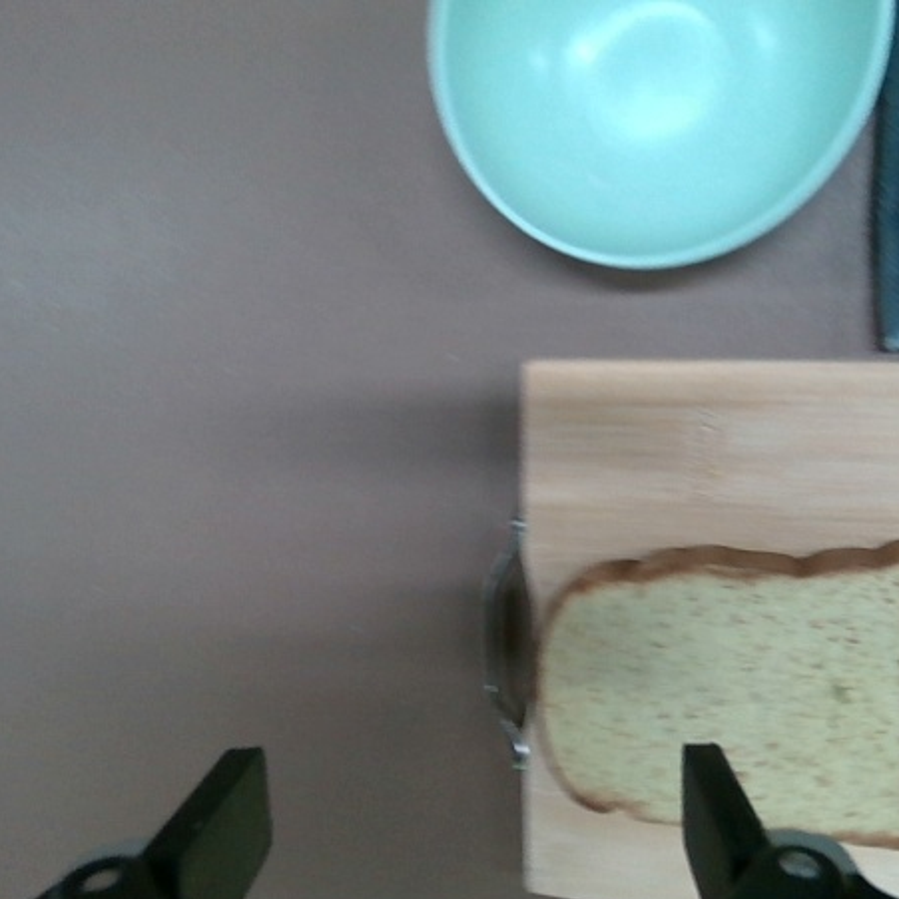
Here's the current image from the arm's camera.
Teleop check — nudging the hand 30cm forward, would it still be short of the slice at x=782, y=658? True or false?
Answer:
false
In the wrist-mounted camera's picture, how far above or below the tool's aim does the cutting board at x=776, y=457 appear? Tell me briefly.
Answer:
A correction of 5.4cm up.
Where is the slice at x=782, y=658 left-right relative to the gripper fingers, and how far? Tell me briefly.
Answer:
10.6cm right, approximately.
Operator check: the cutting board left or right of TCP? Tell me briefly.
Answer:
From what I can see, right.
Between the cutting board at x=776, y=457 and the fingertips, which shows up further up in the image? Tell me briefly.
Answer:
In the image, the cutting board at x=776, y=457 appears further up.
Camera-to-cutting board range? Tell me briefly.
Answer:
It's 28.4cm away.
